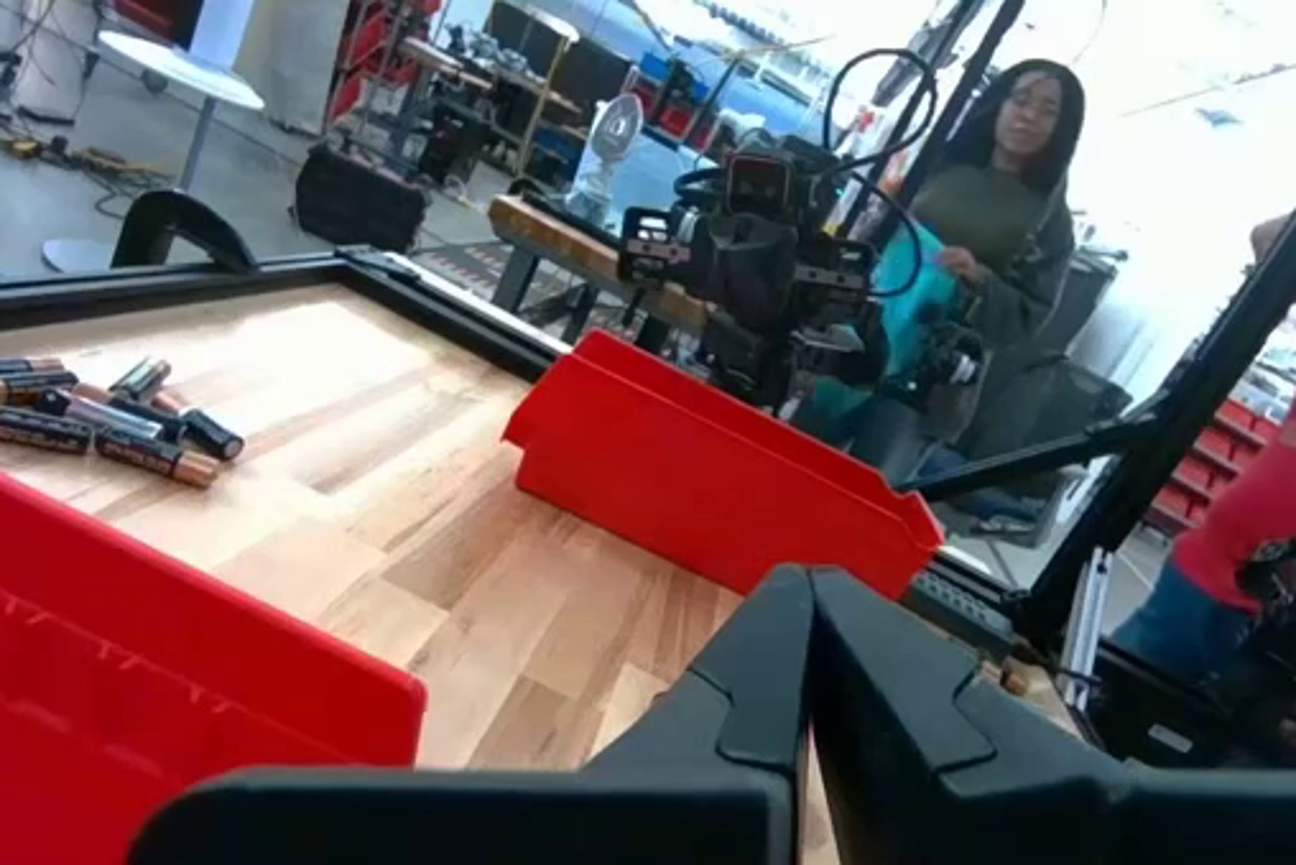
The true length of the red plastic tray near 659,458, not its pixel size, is 11.0 inches.
